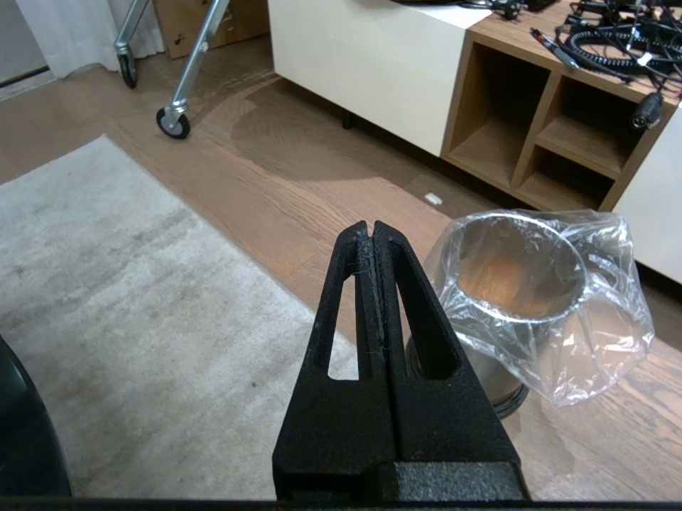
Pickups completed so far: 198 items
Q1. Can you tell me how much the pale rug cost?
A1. I can't tell the rug's price from what I see.

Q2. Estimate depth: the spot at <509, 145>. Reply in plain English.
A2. Roughly 1107 millimeters.

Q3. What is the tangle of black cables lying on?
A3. On top of the wooden cabinet.

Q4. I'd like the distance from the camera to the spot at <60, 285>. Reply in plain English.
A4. 1016 millimeters or so.

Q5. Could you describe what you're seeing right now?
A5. I see my black gripper over a wooden floor with a pale rug, a metal bin lined with a clear plastic bag, a white and wood cabinet, and metal legs on casters in the background.

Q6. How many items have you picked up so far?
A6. I have picked up 198 items so far.

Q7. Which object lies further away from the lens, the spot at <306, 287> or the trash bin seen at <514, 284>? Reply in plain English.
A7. The spot at <306, 287>, by depth.

